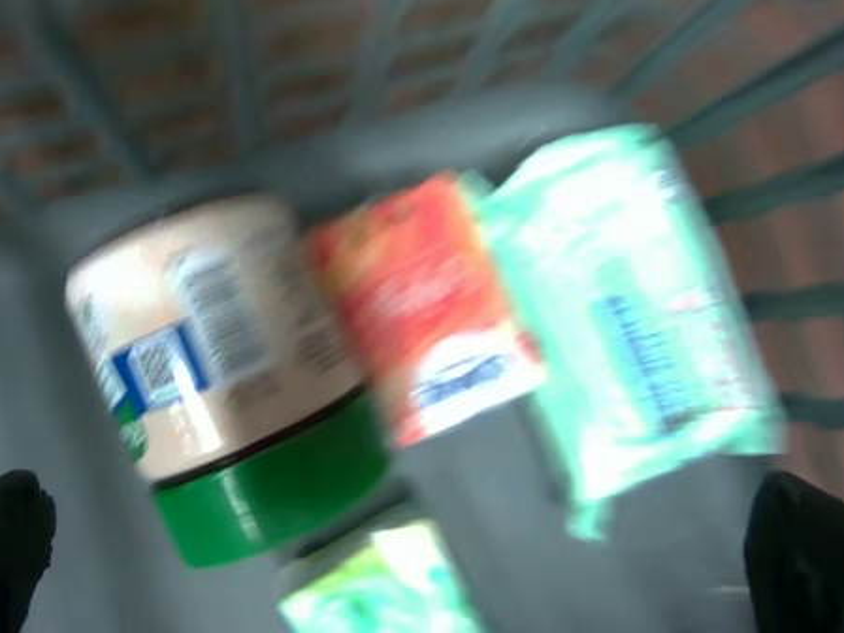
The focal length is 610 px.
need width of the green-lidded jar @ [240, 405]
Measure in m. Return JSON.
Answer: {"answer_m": 0.058}
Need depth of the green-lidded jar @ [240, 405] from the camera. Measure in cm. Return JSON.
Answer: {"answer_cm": 14.3}
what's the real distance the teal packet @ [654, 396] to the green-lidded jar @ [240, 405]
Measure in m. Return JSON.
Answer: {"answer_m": 0.137}
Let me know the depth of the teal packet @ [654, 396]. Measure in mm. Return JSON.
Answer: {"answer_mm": 200}
